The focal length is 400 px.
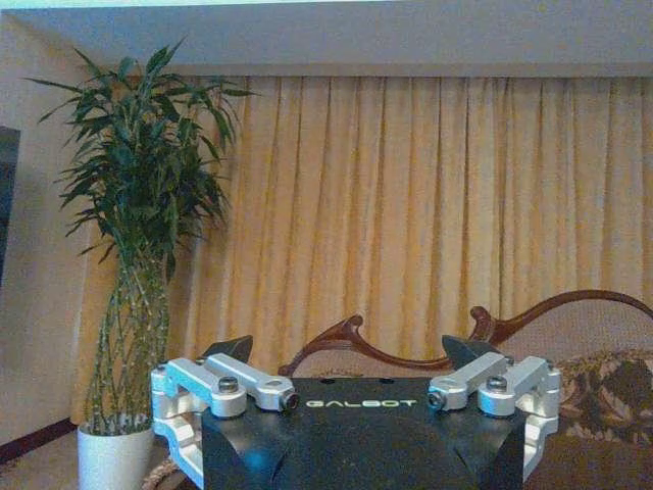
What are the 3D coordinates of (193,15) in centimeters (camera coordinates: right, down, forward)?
(-64.9, -112.6, 191.8)

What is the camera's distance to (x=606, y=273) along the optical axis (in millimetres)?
2270

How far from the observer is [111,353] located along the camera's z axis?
1929mm

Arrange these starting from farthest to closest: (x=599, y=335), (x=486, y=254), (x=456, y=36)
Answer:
(x=486, y=254) > (x=456, y=36) > (x=599, y=335)

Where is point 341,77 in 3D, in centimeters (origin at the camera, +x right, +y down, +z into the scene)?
(8.2, -109.9, 254.7)

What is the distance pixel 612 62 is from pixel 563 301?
54.12 inches

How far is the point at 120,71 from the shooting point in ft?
5.040

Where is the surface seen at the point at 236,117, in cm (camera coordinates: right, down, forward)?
(-59.1, -84.7, 257.2)

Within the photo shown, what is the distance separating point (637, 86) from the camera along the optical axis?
234.8 cm

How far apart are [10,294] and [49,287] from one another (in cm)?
23.0

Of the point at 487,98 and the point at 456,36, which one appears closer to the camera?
the point at 456,36

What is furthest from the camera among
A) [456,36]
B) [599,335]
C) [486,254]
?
[486,254]

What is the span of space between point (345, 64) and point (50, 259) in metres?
2.062

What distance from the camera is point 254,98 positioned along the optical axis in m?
2.553

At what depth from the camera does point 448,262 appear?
2.320 meters

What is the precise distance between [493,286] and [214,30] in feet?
6.666

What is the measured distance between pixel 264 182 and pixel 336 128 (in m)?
0.562

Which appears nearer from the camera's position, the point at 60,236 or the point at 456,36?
the point at 456,36

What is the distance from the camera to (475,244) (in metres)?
2.302

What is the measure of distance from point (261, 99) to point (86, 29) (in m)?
0.991

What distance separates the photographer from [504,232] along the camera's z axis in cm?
233.6

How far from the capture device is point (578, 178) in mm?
2336

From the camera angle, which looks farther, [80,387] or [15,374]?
[80,387]
